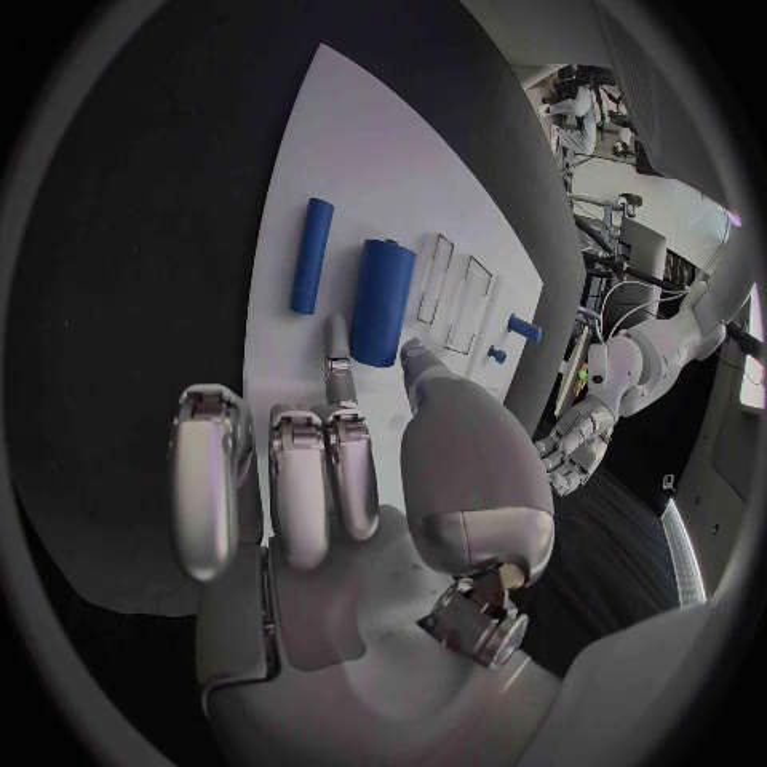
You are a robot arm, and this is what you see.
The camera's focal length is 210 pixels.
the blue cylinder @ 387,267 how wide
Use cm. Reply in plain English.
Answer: 2.9 centimetres or so.
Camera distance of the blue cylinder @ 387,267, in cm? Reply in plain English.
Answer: I'd say 10.9 centimetres.
